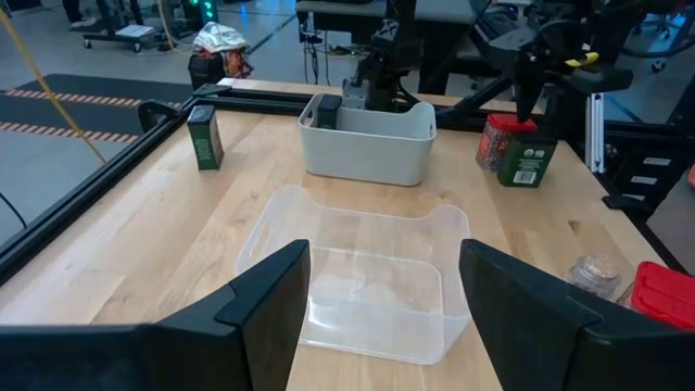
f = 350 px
aim check on the grey bin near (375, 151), tolerance 30 millimetres
Yes or no?
no
What's the depth of the grey bin in this frame? Give it in mm.
That's 488 millimetres.
